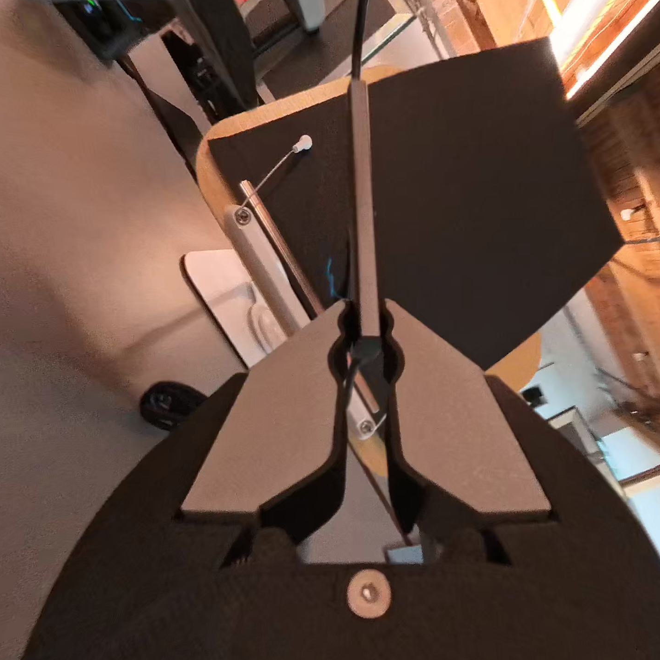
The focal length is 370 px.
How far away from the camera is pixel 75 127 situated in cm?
32.7

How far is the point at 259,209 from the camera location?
30.1cm

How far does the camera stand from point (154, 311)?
0.297m

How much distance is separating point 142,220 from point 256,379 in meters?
0.305

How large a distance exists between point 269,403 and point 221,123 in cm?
28.6

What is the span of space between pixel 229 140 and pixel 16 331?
0.194m

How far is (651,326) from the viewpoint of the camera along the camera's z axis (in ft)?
14.645

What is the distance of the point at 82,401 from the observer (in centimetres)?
21.2

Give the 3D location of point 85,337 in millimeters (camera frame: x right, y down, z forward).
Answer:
(-140, 5, 234)

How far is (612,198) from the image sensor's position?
4.251m

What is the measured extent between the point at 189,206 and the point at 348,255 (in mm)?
216

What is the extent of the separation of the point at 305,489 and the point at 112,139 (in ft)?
1.334

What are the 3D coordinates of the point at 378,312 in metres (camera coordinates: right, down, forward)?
(0.017, -0.006, 0.123)

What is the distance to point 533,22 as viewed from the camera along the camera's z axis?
12.664 ft

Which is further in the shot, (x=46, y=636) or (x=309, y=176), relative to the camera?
(x=309, y=176)

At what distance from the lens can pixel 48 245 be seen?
24.5cm

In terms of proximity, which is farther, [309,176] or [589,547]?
[309,176]

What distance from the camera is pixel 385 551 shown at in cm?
43.6

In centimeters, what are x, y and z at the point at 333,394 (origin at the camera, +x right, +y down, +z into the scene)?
(0.1, 1.5, 8.8)
